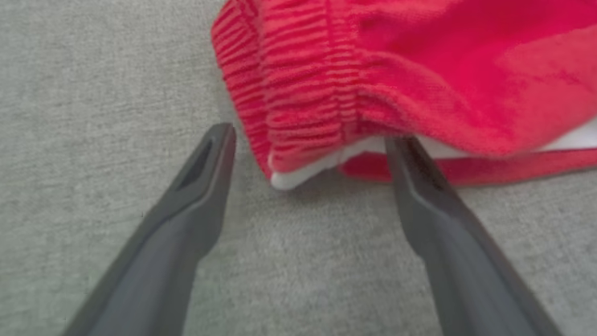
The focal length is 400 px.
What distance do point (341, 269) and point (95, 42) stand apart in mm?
118

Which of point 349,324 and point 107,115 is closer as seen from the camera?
point 349,324

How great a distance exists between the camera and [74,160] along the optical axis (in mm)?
118

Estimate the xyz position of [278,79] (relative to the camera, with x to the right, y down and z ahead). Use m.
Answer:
(-0.004, -0.019, 0.081)

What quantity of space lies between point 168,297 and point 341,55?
0.06 m

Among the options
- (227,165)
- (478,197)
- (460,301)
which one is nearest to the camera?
(460,301)

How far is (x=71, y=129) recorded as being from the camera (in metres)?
0.12

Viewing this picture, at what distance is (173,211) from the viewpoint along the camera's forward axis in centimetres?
7.8

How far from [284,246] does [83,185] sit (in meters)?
0.06

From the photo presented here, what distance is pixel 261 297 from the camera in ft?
0.34

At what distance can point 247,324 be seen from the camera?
102 mm

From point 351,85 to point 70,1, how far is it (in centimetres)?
13.8

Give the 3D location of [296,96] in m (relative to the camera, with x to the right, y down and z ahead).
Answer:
(-0.001, -0.015, 0.081)

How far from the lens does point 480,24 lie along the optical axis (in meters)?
0.09

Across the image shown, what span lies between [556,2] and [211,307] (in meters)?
0.12

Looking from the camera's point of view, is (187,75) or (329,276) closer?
(329,276)

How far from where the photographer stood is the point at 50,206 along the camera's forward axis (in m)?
0.11

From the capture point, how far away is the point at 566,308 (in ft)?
0.34

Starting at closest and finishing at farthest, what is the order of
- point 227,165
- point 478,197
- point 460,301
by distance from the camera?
1. point 460,301
2. point 227,165
3. point 478,197

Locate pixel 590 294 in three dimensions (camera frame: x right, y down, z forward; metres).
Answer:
(0.079, 0.035, 0.106)

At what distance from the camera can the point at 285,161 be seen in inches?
3.50

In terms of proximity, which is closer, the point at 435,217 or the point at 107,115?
the point at 435,217

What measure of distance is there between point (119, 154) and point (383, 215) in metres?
0.08
